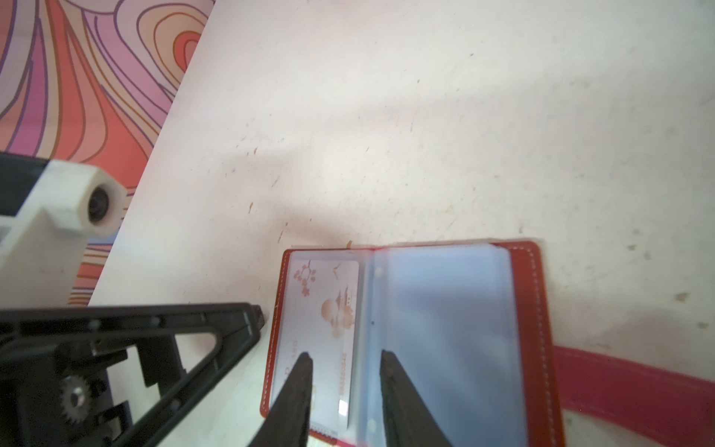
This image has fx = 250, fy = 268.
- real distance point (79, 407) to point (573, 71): 282 mm
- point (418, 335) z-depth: 129 mm
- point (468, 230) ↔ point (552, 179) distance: 44 mm
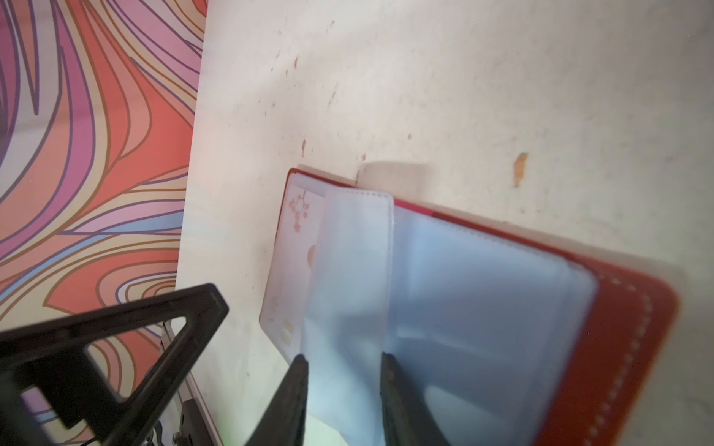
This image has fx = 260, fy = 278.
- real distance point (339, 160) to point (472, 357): 101 mm
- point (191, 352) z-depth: 95 mm
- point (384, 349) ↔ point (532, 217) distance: 65 mm
